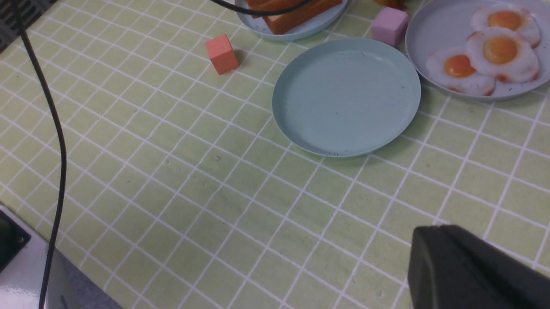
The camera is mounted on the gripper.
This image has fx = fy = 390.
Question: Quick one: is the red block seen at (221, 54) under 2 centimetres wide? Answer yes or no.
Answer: no

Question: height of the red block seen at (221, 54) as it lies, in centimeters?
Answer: approx. 3.5 centimetres

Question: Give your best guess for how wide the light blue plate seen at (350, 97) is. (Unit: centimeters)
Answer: approx. 18.7 centimetres

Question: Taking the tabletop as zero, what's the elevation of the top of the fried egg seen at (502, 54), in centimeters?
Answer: approx. 2.2 centimetres

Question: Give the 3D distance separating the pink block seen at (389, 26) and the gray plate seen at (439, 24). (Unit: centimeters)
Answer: approx. 7.8 centimetres

